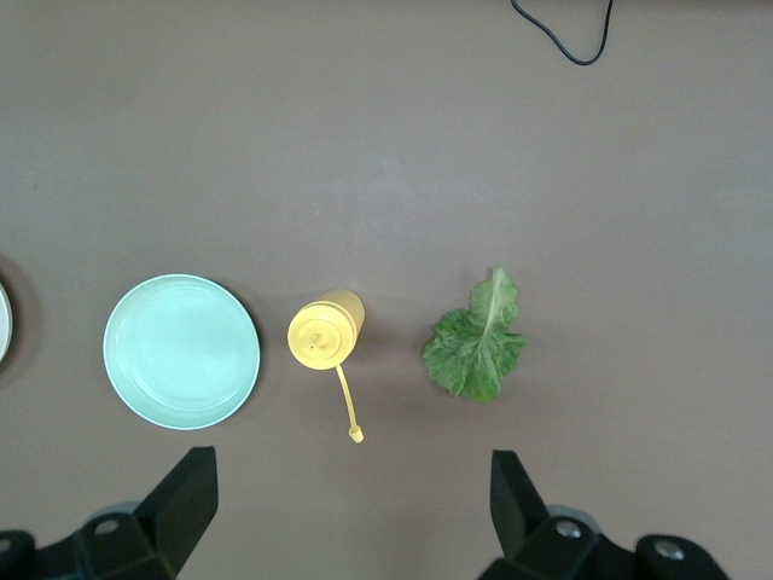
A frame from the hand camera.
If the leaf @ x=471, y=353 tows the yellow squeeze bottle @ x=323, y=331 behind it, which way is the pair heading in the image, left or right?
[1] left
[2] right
[2]
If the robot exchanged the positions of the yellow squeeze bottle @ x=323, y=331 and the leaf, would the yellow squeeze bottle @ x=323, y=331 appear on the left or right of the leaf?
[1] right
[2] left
[1]
